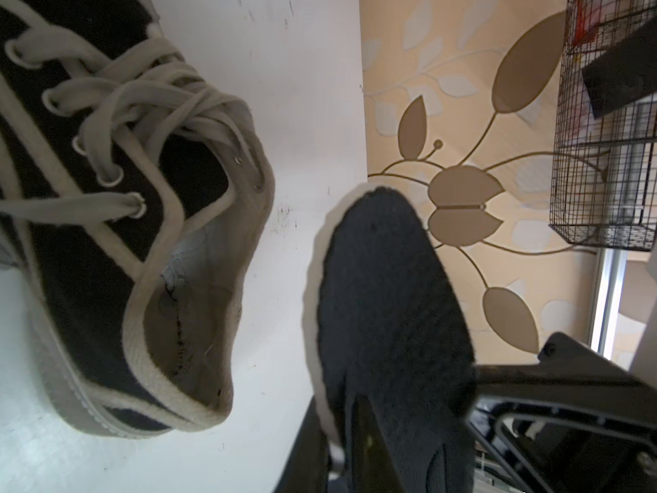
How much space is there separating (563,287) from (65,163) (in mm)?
666

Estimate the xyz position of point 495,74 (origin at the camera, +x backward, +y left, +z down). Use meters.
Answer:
(-0.473, -0.287, -0.275)

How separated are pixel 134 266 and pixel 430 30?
0.595 metres

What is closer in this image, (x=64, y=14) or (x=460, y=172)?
(x=64, y=14)

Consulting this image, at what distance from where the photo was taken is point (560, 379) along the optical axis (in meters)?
0.120

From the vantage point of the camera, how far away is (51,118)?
10.0cm

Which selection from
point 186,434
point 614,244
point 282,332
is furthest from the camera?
point 614,244

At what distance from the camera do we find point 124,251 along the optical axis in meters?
0.099

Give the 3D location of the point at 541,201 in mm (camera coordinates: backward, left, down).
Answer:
(-487, -379, -75)

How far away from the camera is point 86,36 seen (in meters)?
0.115

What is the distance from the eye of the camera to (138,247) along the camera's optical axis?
0.330 ft

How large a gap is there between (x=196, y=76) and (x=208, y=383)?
5.02 inches

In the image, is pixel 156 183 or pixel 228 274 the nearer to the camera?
pixel 156 183

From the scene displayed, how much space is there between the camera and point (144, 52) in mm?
119

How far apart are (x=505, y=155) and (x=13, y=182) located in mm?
594

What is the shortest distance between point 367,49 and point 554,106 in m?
0.341

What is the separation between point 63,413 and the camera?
5.43 inches

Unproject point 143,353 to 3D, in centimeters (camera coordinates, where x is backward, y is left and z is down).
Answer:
(-10.7, 6.7, 3.6)

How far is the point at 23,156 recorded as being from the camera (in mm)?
94

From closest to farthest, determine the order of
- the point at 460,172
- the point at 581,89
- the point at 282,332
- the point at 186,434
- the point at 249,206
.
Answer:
the point at 249,206 → the point at 186,434 → the point at 282,332 → the point at 581,89 → the point at 460,172

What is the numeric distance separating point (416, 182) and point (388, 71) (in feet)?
0.670

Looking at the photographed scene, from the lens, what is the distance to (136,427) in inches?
5.18

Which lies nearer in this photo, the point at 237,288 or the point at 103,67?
the point at 103,67
